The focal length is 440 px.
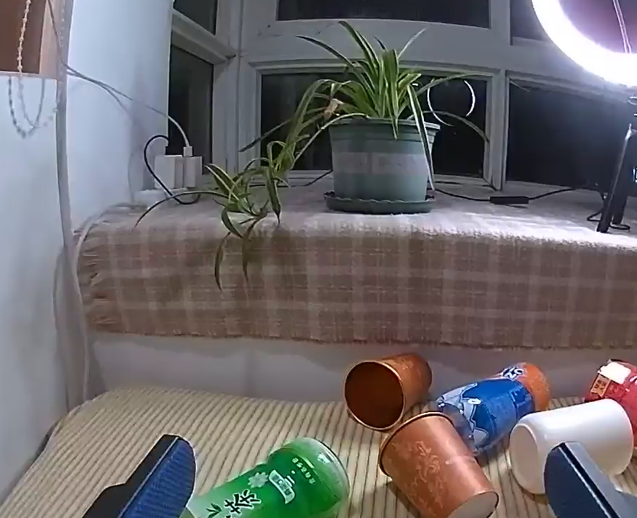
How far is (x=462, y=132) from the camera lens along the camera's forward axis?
115.5 cm

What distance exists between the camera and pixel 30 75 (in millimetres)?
400

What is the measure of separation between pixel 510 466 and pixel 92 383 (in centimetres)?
51.2

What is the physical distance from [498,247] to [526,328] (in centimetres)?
10.0

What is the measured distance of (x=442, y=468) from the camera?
0.913ft

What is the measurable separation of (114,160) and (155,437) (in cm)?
39.6

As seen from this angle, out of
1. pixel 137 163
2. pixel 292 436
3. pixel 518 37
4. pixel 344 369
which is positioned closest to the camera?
pixel 292 436

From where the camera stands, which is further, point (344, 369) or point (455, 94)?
point (455, 94)

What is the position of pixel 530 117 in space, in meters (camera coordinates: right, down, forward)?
(0.574, -0.414, 1.095)

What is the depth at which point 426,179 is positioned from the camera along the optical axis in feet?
1.84

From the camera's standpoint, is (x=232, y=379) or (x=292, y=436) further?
(x=232, y=379)

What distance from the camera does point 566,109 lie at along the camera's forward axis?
1076 mm

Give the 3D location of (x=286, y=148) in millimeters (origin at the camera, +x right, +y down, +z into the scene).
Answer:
(-33, -112, 441)

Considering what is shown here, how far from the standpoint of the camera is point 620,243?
0.43 meters

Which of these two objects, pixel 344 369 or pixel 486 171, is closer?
pixel 344 369

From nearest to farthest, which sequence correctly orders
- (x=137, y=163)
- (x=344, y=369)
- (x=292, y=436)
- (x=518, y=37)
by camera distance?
(x=292, y=436) < (x=344, y=369) < (x=137, y=163) < (x=518, y=37)

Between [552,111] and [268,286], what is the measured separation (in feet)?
3.39

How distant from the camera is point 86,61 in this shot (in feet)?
1.61

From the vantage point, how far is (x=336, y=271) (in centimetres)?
46.6

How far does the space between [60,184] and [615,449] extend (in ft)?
2.12

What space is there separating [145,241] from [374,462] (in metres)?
0.34

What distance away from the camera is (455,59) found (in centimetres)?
106.6

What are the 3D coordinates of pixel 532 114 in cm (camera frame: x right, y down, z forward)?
(57.8, -42.1, 109.2)
